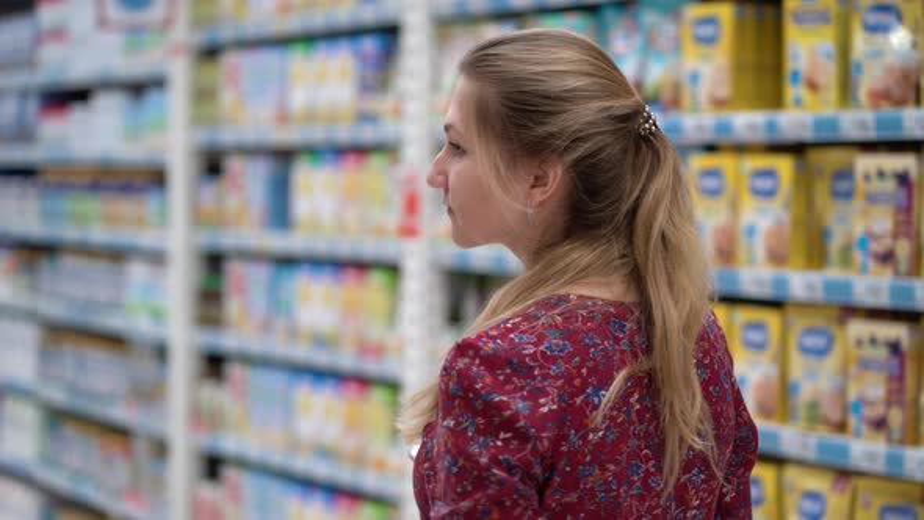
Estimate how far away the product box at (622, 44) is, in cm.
263.5
